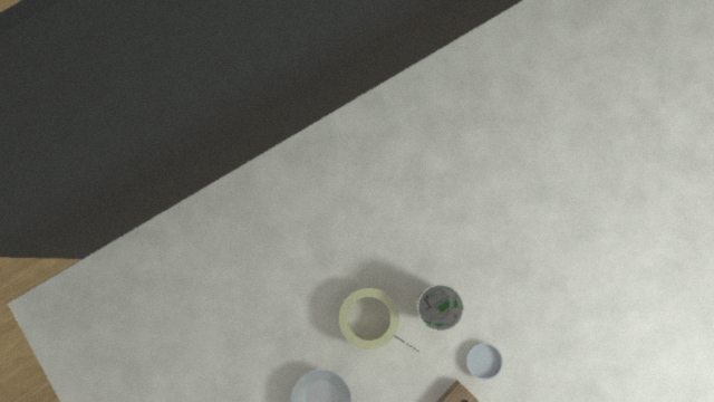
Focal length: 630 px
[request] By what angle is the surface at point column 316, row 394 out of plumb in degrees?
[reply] 90°
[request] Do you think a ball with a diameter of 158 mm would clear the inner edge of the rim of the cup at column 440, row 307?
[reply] No
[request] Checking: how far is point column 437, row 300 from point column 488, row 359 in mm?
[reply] 137 mm
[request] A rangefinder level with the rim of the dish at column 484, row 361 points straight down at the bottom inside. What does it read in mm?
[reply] 15 mm
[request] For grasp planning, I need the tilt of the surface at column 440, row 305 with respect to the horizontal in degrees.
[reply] 0°
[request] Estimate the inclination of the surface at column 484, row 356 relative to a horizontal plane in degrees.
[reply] 0°
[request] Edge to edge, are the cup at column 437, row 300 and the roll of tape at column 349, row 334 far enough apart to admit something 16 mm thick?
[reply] Yes
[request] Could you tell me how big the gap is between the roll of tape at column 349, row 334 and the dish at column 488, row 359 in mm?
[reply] 136 mm
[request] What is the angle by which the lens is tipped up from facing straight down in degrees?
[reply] 6°
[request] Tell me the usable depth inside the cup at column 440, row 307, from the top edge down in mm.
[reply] 100 mm
